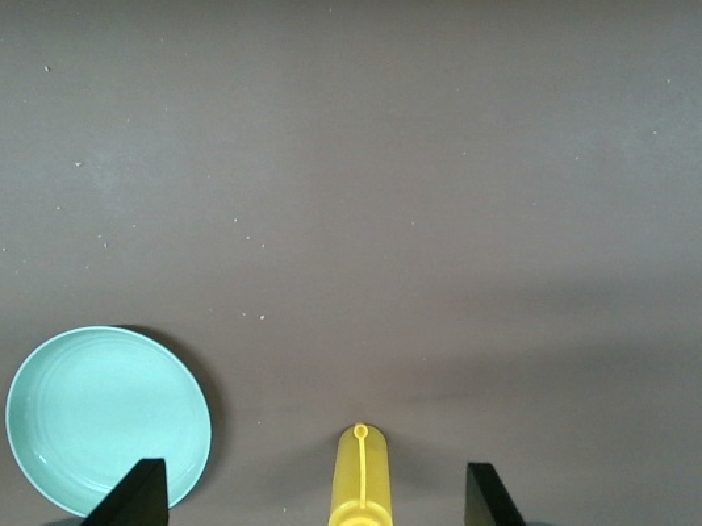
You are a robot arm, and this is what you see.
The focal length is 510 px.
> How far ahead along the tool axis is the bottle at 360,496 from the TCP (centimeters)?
~20.7 cm
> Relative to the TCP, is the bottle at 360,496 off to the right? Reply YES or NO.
YES
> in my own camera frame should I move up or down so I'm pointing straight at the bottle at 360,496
down
